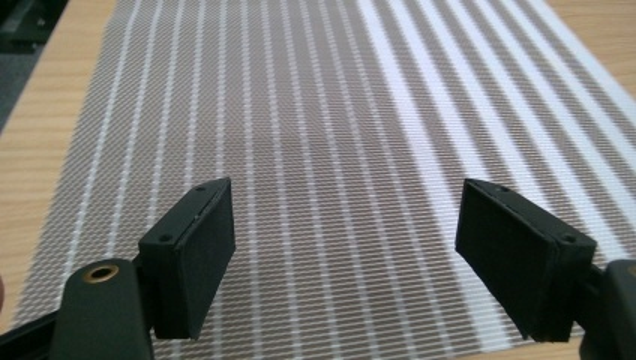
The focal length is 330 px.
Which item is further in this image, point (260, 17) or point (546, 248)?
point (260, 17)

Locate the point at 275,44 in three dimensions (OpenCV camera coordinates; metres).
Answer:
(-0.025, -0.079, 0.187)

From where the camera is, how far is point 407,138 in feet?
0.522

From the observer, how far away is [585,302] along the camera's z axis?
0.062m

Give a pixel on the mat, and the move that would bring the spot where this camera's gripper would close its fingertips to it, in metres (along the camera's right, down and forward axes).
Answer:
[323, 150], offset (-0.007, -0.021, 0.036)

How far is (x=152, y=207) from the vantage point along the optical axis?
12.7cm

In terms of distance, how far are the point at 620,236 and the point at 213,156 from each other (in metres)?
0.181

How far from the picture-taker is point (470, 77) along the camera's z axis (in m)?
0.189

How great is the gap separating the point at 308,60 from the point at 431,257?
122mm

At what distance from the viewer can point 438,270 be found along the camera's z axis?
0.125m

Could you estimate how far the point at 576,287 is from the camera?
0.064 metres

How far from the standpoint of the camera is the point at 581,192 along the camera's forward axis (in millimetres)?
152

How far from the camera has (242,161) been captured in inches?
5.61

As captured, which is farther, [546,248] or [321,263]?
[321,263]

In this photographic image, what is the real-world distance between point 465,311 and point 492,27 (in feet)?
0.639

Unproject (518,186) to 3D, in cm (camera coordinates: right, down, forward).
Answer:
(9.3, 0.3, 15.0)

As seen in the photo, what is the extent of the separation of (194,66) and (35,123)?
0.245 feet

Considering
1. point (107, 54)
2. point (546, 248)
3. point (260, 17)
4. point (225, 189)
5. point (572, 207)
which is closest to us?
point (546, 248)
